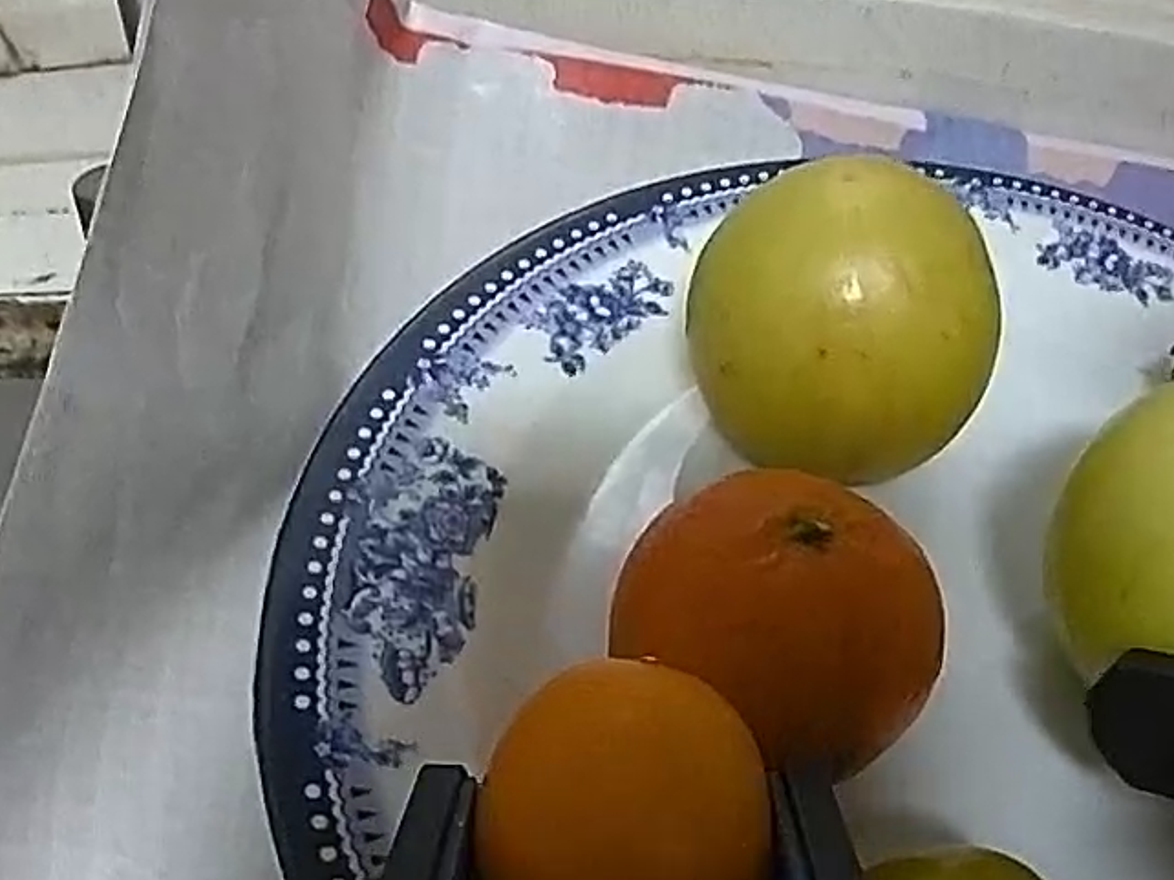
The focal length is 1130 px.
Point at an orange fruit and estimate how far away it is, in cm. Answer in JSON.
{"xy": [779, 586], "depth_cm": 12.8}
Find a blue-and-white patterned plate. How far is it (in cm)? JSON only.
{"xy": [474, 496], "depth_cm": 17.0}
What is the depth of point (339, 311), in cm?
18.8
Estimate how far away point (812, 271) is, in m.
0.155
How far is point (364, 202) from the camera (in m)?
0.196
